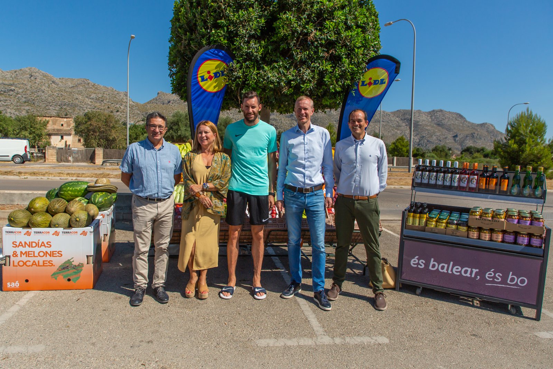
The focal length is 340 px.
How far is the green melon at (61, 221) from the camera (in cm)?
379.9
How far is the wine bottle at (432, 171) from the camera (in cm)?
410.5
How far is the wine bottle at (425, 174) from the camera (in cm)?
412.9
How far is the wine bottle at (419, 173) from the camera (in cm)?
416.8
